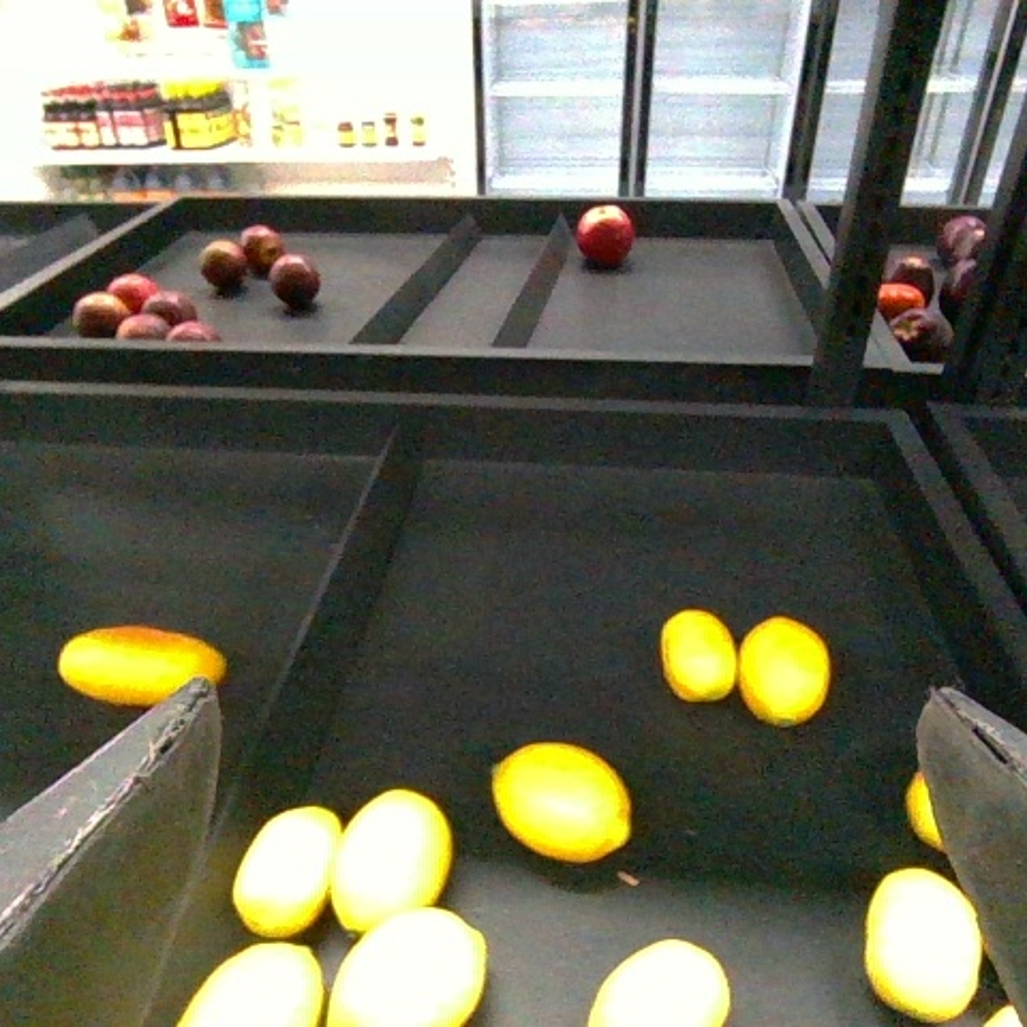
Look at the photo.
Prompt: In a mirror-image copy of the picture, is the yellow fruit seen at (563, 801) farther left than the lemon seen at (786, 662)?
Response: no

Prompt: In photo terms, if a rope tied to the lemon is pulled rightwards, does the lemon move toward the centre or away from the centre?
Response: away from the centre

